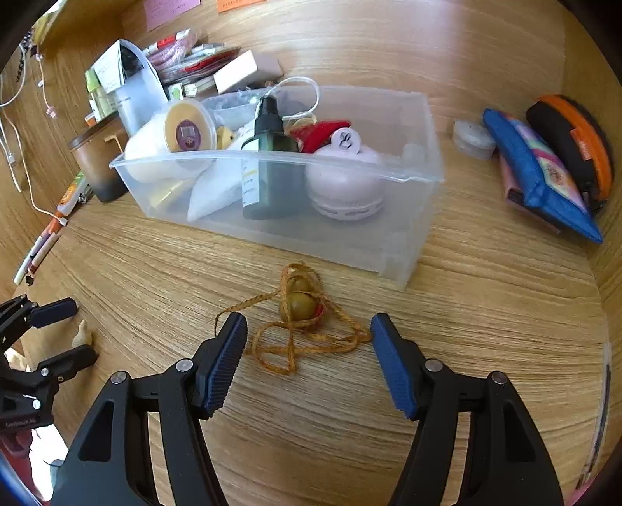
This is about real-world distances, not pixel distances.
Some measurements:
point (165,102) distance from point (359,396)	0.389 meters
point (374,97) camera distance	0.185 meters
viewer distance to point (359,396)	0.102 meters
camera proximity point (315,189) vs point (165,102)	point (315,189)
nearer the camera, point (280,413) or point (221,236)	point (280,413)
point (206,168) camera depth	0.121 meters
